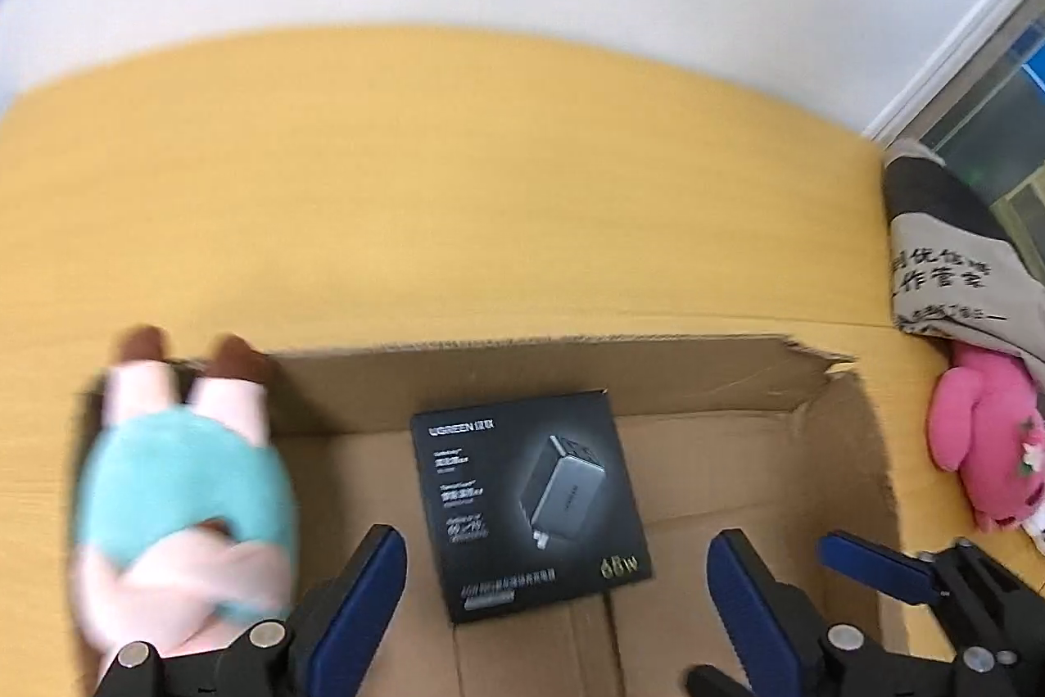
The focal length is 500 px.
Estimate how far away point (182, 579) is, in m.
0.132
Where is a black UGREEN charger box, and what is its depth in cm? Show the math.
Position in the image: (531, 515)
Endpoints: (506, 402), (552, 602)
Apparent size = sqrt((552 - 506)^2 + (602 - 402)^2) = 205 px
Real size ≈ 10.0 cm
Depth = focal length * real size / apparent size = 500 * 10.0 / 205 = 24.4 cm
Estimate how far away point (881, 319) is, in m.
0.475
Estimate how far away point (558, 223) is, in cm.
37.8
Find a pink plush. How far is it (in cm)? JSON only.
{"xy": [986, 430], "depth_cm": 37.1}
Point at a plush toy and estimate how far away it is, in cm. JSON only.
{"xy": [185, 515], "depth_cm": 14.3}
